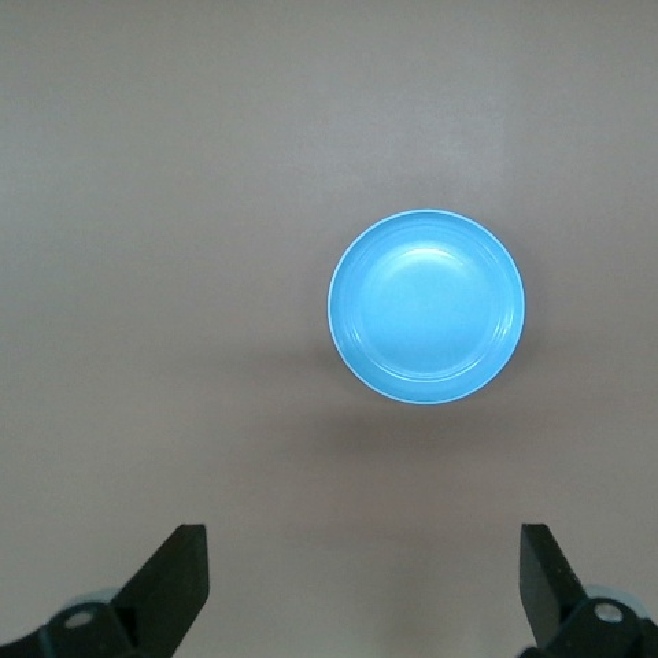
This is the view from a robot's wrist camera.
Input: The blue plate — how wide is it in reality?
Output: About 19.9 cm.
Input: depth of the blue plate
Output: About 55.0 cm.
